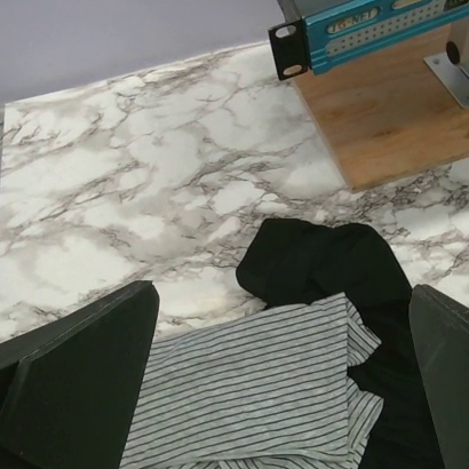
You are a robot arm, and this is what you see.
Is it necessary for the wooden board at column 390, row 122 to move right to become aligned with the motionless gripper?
no
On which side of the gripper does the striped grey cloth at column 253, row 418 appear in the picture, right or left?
left
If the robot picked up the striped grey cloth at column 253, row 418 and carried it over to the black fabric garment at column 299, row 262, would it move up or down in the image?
up
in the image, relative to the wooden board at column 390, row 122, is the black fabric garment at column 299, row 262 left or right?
left
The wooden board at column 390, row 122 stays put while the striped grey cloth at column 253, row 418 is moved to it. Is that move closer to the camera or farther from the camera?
farther
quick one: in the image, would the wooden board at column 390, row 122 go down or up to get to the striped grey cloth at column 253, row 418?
down
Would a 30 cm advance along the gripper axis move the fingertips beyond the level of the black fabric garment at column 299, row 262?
yes
